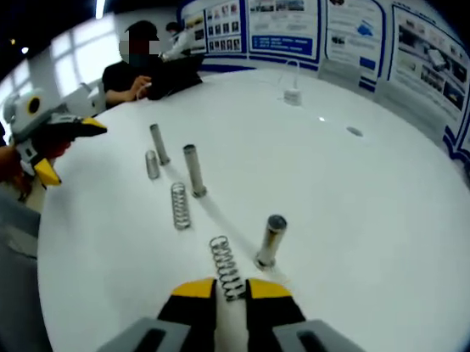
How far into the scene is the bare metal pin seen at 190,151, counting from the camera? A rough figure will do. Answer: 15 cm.
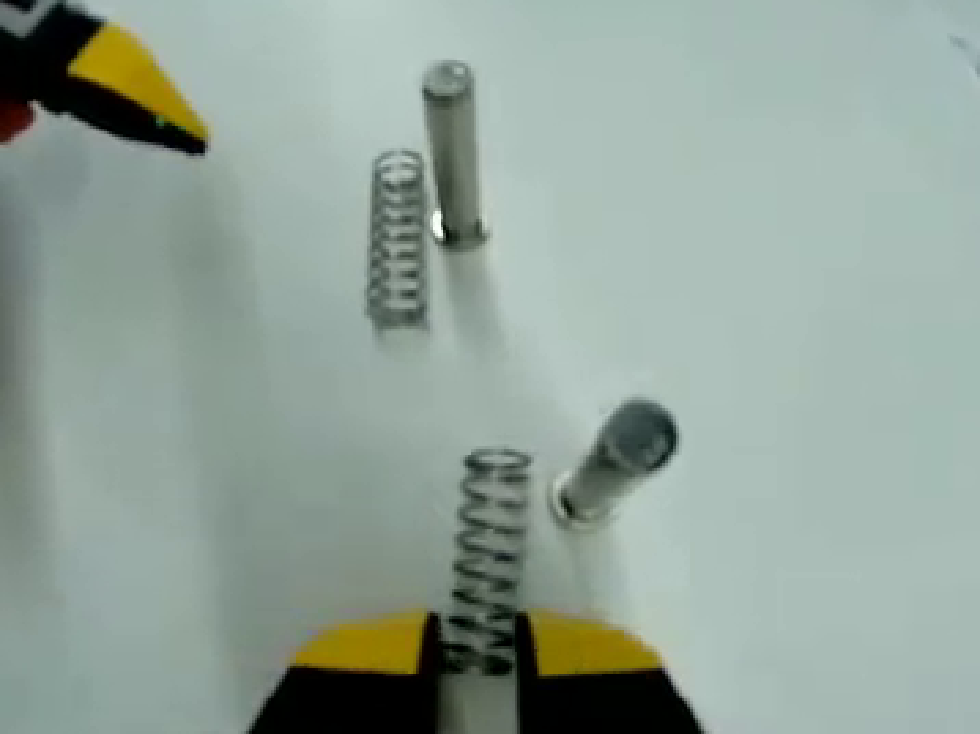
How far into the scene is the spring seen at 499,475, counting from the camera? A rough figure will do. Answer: 14 cm.
